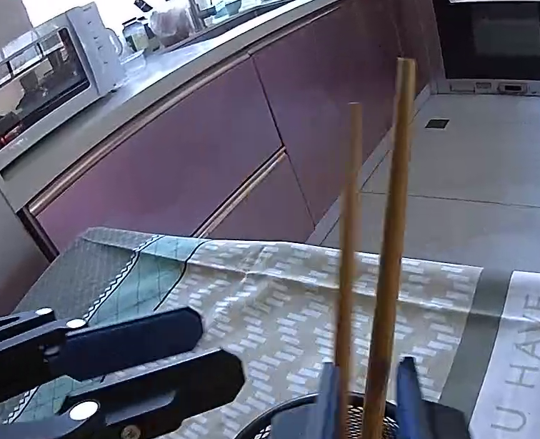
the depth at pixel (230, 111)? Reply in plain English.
The photo places pixel (230, 111) at a depth of 3.8 ft.
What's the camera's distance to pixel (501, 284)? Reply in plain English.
The scene depth at pixel (501, 284) is 0.9 ft.
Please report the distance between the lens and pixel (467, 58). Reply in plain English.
In camera coordinates, pixel (467, 58) has a depth of 7.0 ft.
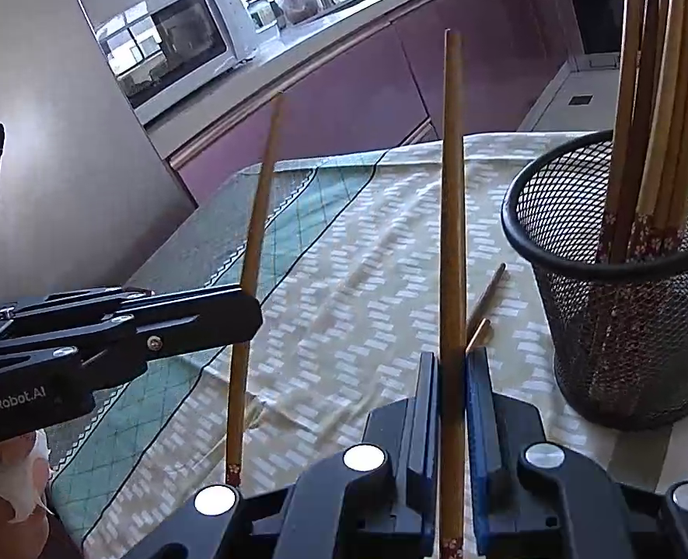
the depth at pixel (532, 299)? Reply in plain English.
The photo places pixel (532, 299) at a depth of 0.8 ft.
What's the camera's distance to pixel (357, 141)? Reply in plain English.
The scene depth at pixel (357, 141) is 3.7 ft.
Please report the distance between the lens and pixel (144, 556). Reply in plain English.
In camera coordinates, pixel (144, 556) has a depth of 0.2 ft.
